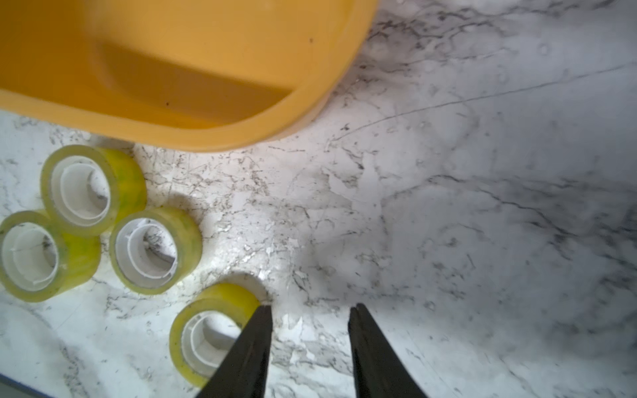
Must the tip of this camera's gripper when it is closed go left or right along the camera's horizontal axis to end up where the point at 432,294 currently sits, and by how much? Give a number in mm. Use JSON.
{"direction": "right", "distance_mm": 67}

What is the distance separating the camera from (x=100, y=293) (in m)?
0.142

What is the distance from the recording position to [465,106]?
11.7 cm

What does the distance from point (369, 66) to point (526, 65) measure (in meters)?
0.078

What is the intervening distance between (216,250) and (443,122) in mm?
144

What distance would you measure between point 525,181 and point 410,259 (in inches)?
2.76

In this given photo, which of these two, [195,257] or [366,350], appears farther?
[195,257]

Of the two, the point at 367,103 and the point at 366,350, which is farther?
the point at 367,103

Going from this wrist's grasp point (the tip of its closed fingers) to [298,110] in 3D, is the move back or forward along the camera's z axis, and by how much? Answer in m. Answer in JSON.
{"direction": "back", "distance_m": 0.036}

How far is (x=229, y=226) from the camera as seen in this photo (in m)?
0.132

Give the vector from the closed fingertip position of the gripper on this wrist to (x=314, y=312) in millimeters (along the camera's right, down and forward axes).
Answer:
(1, 13, 35)

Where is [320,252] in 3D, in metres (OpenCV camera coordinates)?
(0.006, 0.031, 0.128)

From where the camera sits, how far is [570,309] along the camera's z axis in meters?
0.118

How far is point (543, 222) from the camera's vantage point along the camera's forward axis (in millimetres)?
117

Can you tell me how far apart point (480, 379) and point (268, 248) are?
137mm

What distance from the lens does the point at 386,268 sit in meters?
0.125

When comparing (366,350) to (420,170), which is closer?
(366,350)

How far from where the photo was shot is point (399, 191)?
12.2cm

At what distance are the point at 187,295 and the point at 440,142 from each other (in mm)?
168

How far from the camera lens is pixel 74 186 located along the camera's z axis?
5.06 inches

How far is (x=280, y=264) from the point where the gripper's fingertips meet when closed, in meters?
0.042

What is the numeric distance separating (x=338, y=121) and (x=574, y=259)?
0.141 metres

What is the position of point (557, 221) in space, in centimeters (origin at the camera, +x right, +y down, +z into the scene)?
(12.9, 1.3, 11.6)

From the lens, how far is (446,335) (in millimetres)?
124

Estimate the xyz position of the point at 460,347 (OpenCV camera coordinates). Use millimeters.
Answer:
(83, 80, 124)
